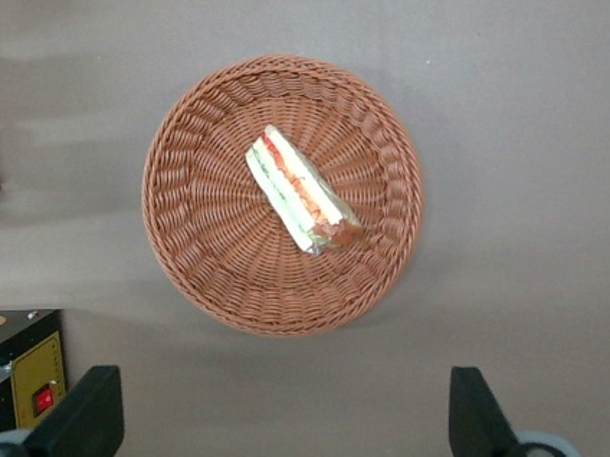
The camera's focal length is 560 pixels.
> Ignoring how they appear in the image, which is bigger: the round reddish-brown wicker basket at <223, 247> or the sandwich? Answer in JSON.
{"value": "round reddish-brown wicker basket"}
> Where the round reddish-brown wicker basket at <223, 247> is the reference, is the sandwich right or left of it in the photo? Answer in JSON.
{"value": "right"}
